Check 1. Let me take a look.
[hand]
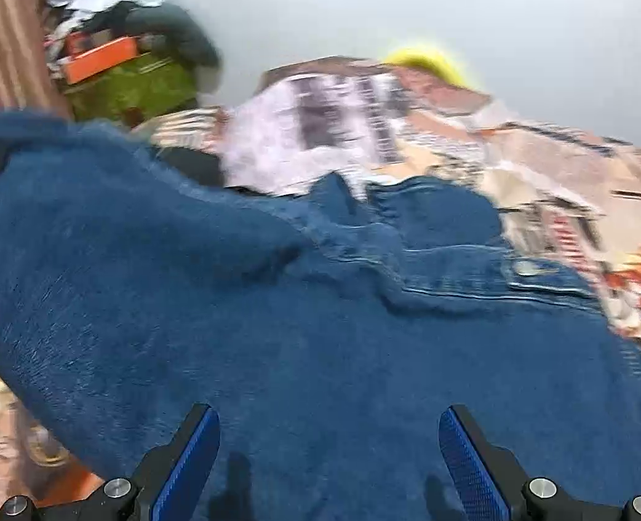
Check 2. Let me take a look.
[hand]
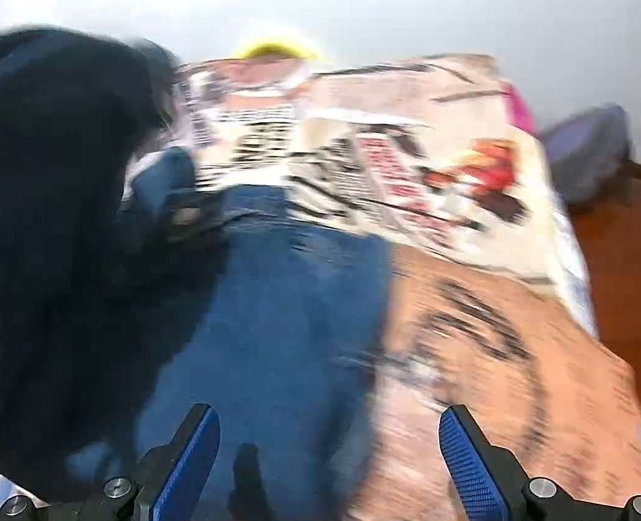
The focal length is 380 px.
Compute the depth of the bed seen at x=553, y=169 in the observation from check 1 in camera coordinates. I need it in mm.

479 mm

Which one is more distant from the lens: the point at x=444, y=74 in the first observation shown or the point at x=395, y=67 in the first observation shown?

the point at x=444, y=74 in the first observation shown

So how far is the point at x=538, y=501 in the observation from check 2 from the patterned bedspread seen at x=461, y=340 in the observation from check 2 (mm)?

154 mm

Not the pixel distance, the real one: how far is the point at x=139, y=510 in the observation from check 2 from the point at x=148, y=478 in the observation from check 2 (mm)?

11 mm

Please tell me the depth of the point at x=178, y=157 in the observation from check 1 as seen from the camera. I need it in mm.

454 mm

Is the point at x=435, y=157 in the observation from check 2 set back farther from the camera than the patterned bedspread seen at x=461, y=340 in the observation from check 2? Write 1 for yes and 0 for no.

1

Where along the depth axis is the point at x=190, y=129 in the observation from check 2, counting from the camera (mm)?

562 mm

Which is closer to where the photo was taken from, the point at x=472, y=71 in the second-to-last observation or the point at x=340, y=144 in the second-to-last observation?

the point at x=340, y=144 in the second-to-last observation

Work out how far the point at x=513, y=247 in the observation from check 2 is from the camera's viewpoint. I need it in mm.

378 mm

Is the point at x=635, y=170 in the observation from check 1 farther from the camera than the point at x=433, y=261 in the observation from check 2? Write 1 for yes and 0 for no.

1

